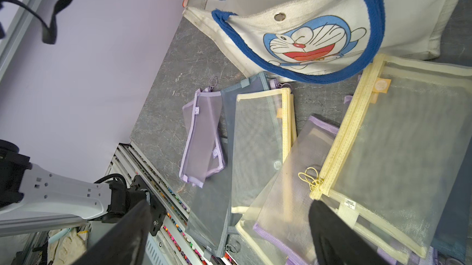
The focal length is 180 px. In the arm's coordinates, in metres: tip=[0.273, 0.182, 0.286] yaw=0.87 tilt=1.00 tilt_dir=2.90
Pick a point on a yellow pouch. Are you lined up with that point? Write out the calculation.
Yellow pouch: pixel (409, 141)
Where the gripper would land if lowered vertically: (321, 199)
Gap right in the picture ≈ 0.118 m
Gap up in the picture ≈ 0.067 m
Picture right, in the arm's axes = (cos(yaw), sin(yaw)) = (cos(0.87), sin(0.87)) = (0.645, 0.764)
Picture up, in the arm's axes = (-sin(yaw), cos(yaw)) = (-0.764, 0.645)
Move = gap right × picture right + gap up × picture up = 0.118 × (0.645, 0.764) + 0.067 × (-0.764, 0.645) = (0.025, 0.133) m
Goal = tip + move = (0.273, 0.182) + (0.025, 0.133) = (0.298, 0.315) m
Distance to move = √(0.025² + 0.133²) = 0.135 m
Lined up (within 0.02 m)? 0.135 ≥ 0.02, so no
